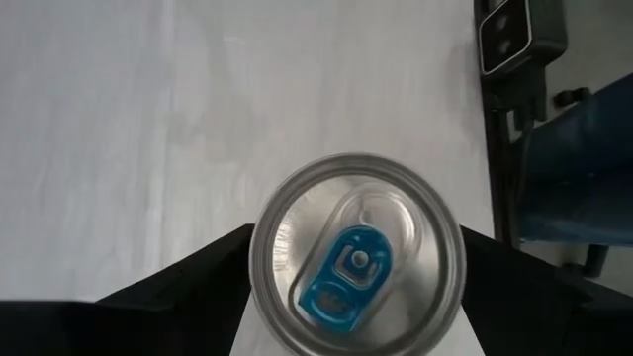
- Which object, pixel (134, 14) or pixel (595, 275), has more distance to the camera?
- pixel (595, 275)
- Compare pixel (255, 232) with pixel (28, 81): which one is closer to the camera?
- pixel (255, 232)
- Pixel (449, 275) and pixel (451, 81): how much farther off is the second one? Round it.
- 16 cm
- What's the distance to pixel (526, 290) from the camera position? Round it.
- 7 cm
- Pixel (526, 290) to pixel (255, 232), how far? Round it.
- 6 cm
